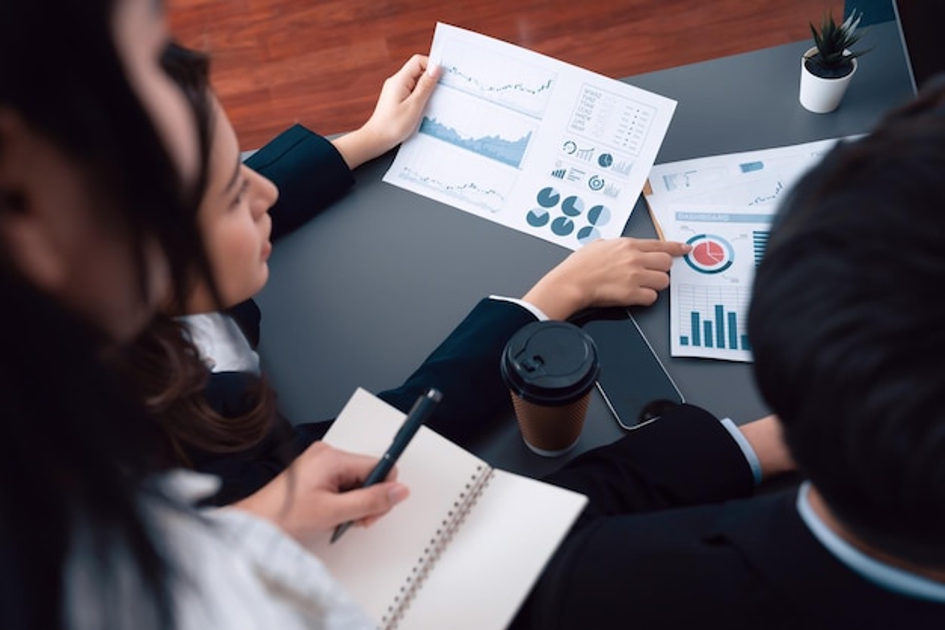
Between the white plant pot and the dark suit jacket sleeve at (660,467), the one more in the foreground is the dark suit jacket sleeve.
Measured from the camera, the printed financial report paper at (532,139) is 1.51 m away.
From the lens, the white shirt cuff at (524,305) is about 1.37 m away.
